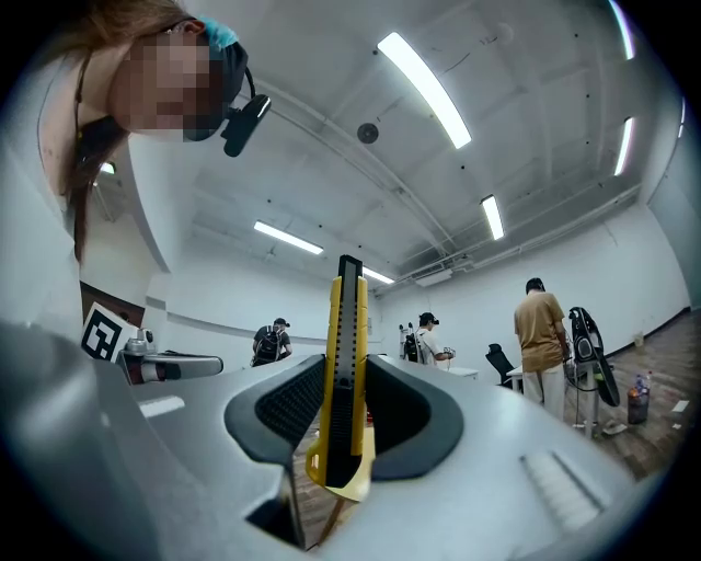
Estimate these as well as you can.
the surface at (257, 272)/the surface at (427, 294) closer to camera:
surface at (257, 272)
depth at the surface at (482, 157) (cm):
170
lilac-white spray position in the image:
Not in the image
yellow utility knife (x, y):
(347, 341)
